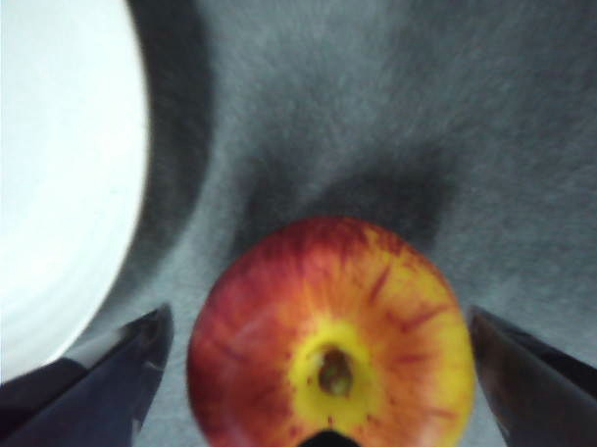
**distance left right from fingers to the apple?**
0.002 metres right.

